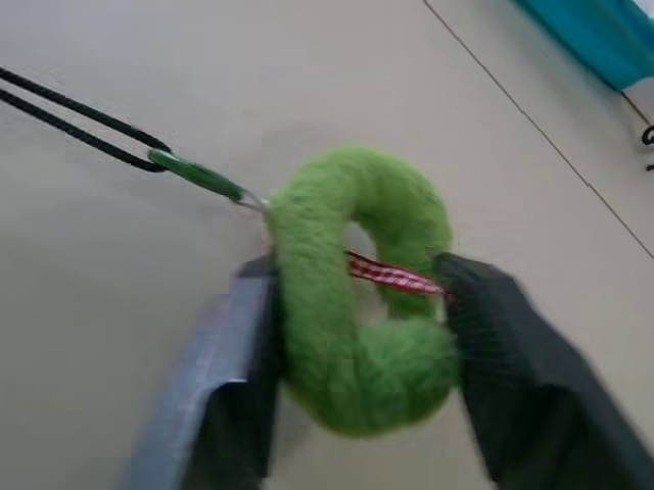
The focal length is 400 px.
range to the spot at pixel (215, 326): 65mm.
real distance the spot at pixel (484, 446) to the spot at pixel (75, 185): 110mm.
the spot at pixel (215, 326) to the spot at pixel (542, 133) straight line: 234mm.
the spot at pixel (542, 133) range from camera: 231mm.
camera-to-spot at pixel (75, 185) distance: 102mm.
the spot at pixel (324, 212) ↔ the spot at pixel (161, 243) distance: 46mm.
the spot at pixel (517, 443) depth from viewpoint: 65mm.
